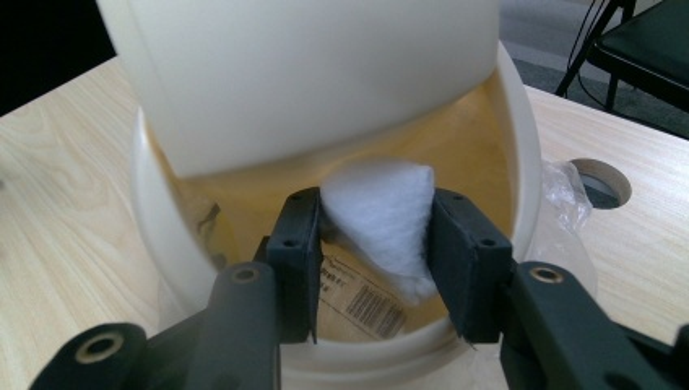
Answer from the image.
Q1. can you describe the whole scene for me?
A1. a black two-fingered gripper is holding a soft white wad over an open, round whitish container with a yellowish inside. the container sits on a light wood table with a round hole in it, and there's some clear crinkly plastic next to it. part of a dark chair shows in the top right corner.

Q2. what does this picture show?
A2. a robot gripper pinching a fluffy white wad at the mouth of a round off-white container on a wooden table.

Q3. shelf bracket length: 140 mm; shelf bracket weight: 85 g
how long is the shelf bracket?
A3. 140 mm

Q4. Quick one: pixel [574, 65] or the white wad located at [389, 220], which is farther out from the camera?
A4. Pixel [574, 65].

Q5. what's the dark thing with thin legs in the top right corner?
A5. a chair

